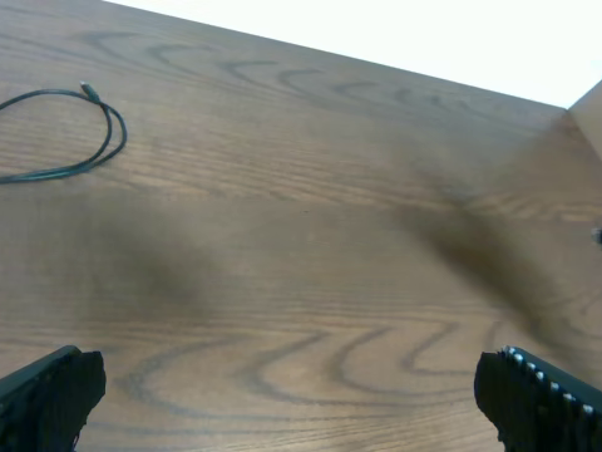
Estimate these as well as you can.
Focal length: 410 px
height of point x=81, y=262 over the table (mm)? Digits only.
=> 0
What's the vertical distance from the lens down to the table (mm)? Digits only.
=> 414
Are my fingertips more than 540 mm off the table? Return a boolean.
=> false
